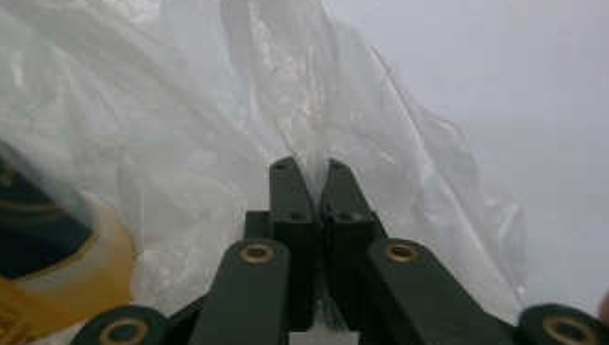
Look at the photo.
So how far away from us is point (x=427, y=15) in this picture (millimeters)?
203 mm.
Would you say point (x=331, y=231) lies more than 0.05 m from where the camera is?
Yes.
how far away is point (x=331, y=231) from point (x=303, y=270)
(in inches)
0.4 in.
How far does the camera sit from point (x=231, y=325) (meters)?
0.055 m.
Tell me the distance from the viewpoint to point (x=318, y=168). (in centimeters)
9.7 cm.
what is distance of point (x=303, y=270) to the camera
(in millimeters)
80 mm.
